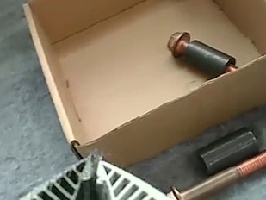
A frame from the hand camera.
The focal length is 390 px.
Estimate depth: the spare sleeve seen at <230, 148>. About 236 millimetres
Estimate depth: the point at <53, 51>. About 333 millimetres
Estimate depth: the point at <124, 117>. About 286 millimetres
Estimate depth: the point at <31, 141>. About 299 millimetres
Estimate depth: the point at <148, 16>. About 344 millimetres
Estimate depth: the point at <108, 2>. About 343 millimetres
